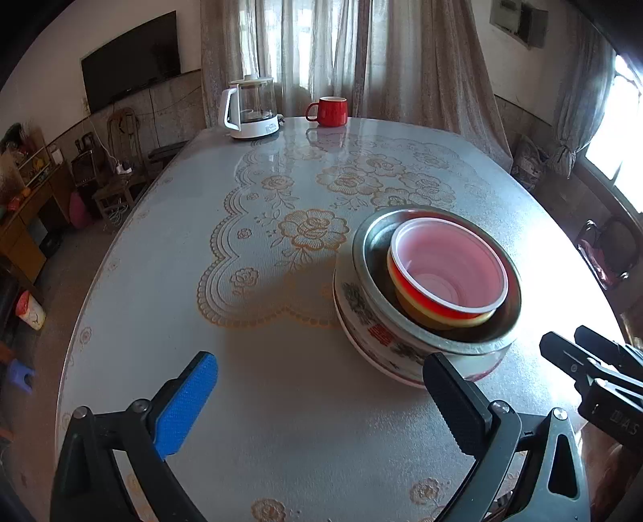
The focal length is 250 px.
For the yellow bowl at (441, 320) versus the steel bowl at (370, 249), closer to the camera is the yellow bowl.
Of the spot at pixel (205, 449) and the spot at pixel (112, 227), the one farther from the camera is the spot at pixel (112, 227).
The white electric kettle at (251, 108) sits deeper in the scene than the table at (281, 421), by 0.31 m.
